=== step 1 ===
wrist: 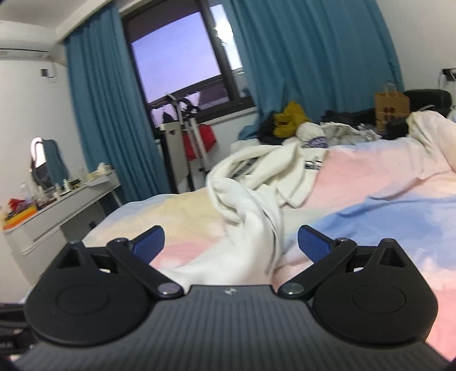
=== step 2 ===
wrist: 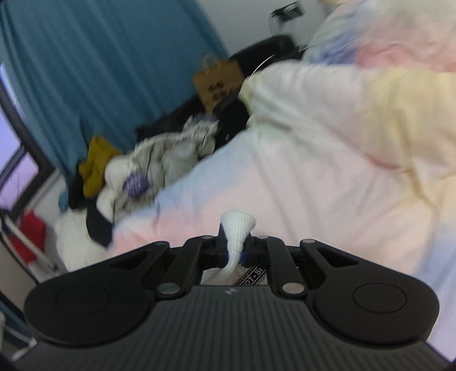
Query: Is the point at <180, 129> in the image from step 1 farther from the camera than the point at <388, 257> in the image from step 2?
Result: yes
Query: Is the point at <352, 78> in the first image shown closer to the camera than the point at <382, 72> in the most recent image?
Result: no
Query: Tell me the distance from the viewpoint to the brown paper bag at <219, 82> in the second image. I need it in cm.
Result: approximately 116 cm
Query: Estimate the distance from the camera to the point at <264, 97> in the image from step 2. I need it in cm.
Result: approximately 43 cm
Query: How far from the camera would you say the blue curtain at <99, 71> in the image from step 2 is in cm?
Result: approximately 101 cm
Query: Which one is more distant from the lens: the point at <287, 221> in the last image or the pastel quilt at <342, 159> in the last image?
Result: the pastel quilt at <342, 159> in the last image
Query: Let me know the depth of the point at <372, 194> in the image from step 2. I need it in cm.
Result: approximately 20 cm
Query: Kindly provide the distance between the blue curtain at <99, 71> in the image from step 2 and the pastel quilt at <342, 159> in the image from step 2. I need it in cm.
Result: approximately 139 cm
